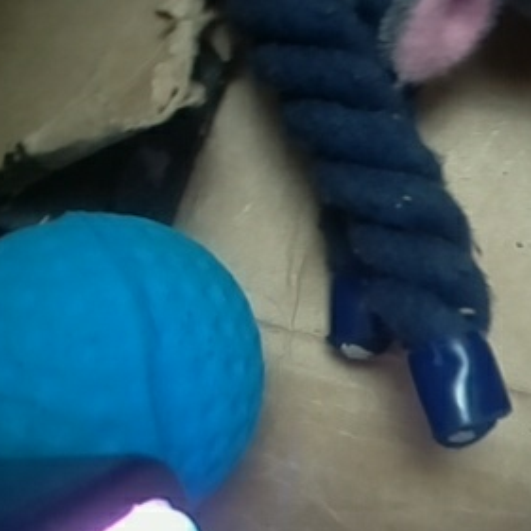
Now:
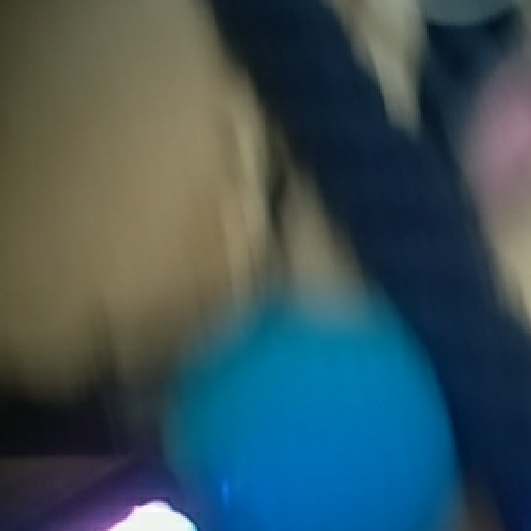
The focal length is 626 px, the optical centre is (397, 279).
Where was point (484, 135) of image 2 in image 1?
[410, 10]
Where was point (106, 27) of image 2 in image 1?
out of view
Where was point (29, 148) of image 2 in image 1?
out of view
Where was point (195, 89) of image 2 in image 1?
out of view
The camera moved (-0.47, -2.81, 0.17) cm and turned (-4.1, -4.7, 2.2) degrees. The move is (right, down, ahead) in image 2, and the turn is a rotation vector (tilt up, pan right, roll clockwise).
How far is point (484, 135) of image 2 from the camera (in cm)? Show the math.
Match in image 1: (410, 10)
Lens distortion: small
With the camera's turn undone = (410, 10) rotated by (4.1, 4.7, -2.2) degrees = (451, -48)
Parallax in y = -48 - 135 = -183 px
Pixels from centre = -48 - 279 = -327 px
Depth = (focal length × move down - pixels from centre × move ahead) / parallax = (626 × (-2.81) - (-327) × 0.17) / (-183) = (-1759.06 - (-55.59)) / (-183) = -1703.47 / (-183) = 9.3 cm
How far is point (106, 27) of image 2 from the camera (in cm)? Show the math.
Match in image 1: out of view, so can't triangulate
Depth by eye ≈ 11.0 cm
